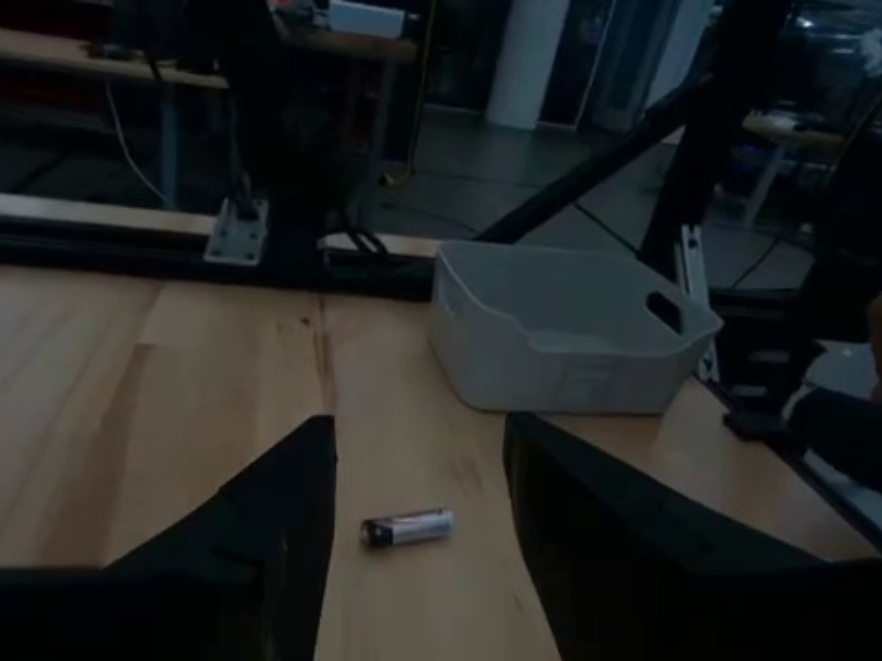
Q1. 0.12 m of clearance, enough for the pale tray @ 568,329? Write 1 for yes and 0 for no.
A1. 0

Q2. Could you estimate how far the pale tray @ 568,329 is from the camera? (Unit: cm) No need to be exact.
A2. 55 cm

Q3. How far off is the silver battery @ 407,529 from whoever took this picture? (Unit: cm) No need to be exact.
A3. 31 cm

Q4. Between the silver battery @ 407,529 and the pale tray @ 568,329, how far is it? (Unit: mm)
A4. 311 mm

